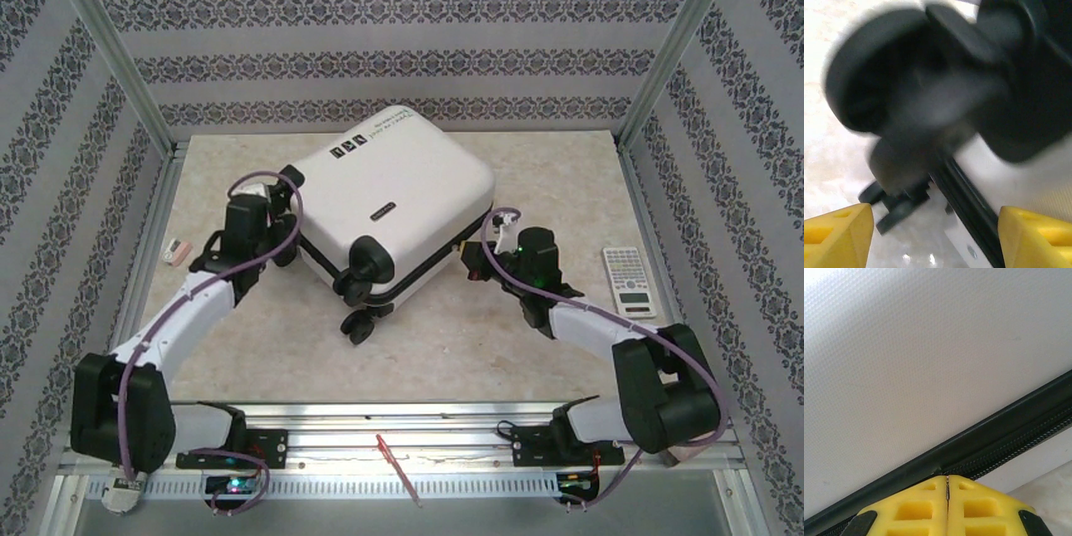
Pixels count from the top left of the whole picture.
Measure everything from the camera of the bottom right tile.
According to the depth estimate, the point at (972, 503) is 7.0 cm from the camera.
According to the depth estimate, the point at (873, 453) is 9.7 cm from the camera.
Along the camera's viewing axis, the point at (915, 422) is 9.3 cm out.
